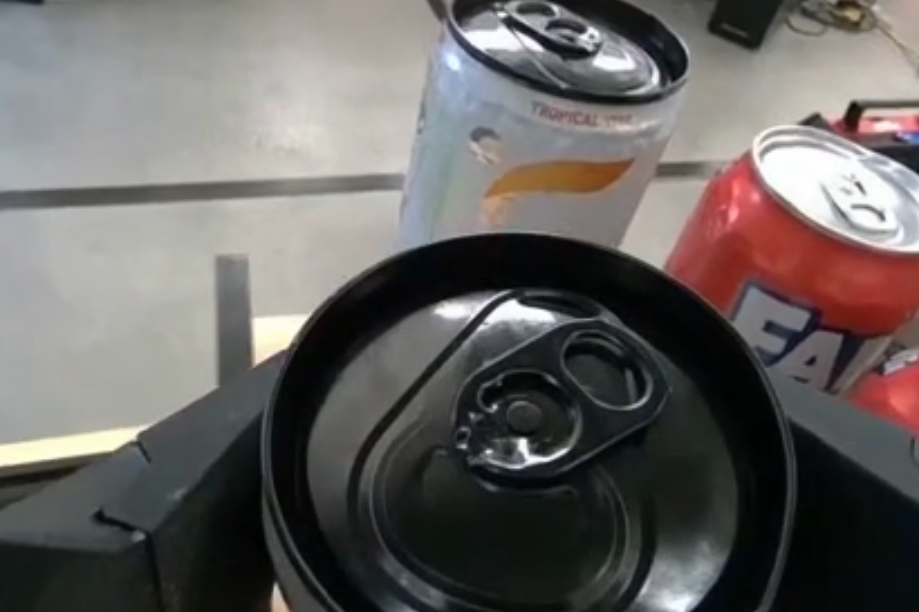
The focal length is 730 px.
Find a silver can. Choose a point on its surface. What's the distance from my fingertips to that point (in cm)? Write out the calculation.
Where the fingertips would meet: pixel (506, 384), depth ≈ 11.0 cm
Silver can: pixel (536, 117), depth ≈ 14.1 cm
Forward = object depth − fingertip depth = 14.1 − 11.0 = 3.1 cm
Right of the fingertips ≈ 0.9 cm
Down from the fingertips ≈ -4.6 cm
Total distance = √(forward² + right² + down²) = √(3.1² + 0.9² + (-4.6)²) = 5.6 cm
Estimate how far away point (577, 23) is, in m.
0.162
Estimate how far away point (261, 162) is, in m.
1.984
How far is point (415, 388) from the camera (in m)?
0.084
